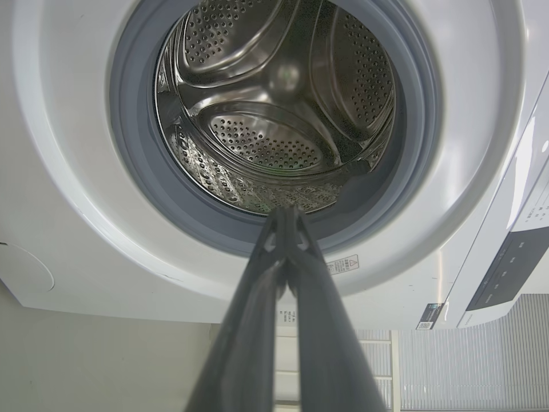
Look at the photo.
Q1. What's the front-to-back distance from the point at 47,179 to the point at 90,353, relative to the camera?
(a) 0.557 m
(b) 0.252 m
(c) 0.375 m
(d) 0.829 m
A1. c

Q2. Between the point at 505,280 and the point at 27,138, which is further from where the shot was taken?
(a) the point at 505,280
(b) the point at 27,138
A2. a

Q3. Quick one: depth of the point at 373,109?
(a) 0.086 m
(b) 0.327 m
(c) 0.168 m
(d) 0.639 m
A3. d

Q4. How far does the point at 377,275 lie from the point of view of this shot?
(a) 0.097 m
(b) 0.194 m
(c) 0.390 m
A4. c

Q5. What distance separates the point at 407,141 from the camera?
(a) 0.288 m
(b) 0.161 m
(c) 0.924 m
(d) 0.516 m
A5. a

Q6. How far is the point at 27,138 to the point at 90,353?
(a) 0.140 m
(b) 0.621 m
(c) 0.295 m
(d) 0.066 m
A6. b

